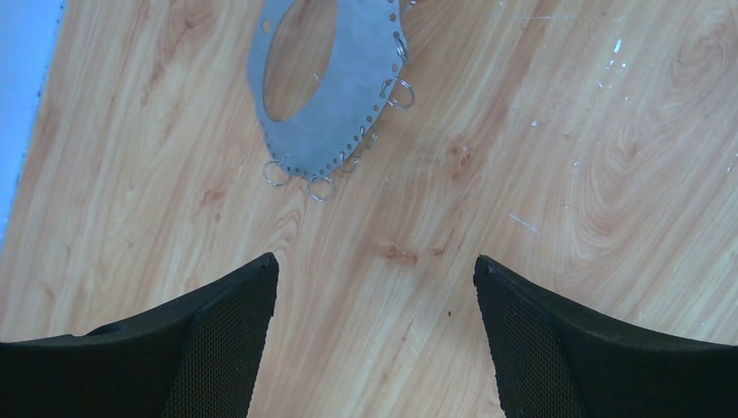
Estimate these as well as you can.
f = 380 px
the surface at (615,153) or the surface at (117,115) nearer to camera the surface at (615,153)
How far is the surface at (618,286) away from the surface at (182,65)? about 404 millimetres
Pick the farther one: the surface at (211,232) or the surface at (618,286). the surface at (211,232)
